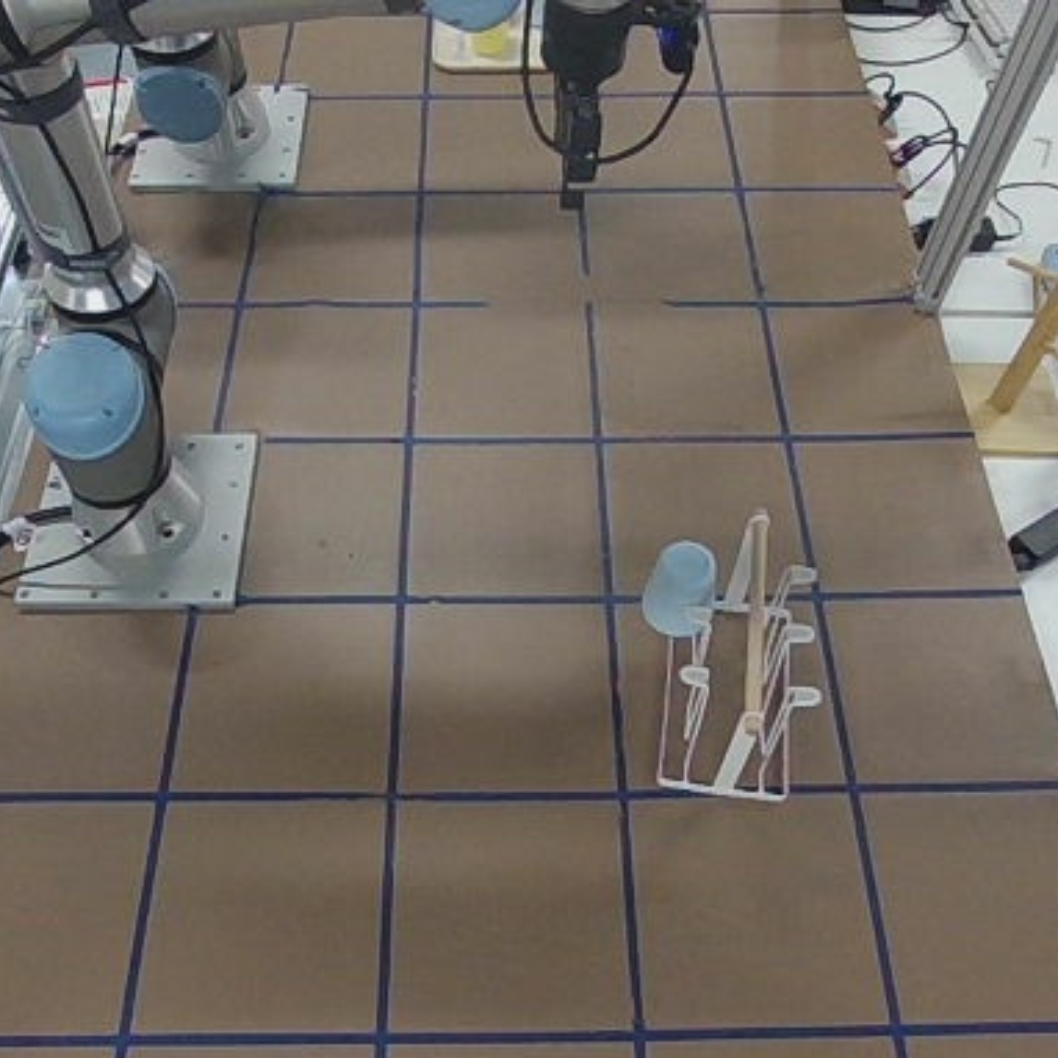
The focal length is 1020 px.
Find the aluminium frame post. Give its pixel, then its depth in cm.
(998, 150), 119.3 cm
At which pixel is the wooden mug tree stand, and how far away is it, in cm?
(1023, 402), 139.6 cm
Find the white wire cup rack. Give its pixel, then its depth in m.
(729, 685), 1.114 m
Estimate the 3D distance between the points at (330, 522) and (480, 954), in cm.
54.8
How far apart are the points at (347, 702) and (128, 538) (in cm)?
31.4
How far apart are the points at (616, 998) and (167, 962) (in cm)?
43.0
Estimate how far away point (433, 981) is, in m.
0.971
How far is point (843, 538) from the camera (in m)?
1.219
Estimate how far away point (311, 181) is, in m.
1.557
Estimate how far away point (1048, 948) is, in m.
0.979
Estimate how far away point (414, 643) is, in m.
1.153
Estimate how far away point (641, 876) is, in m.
1.018
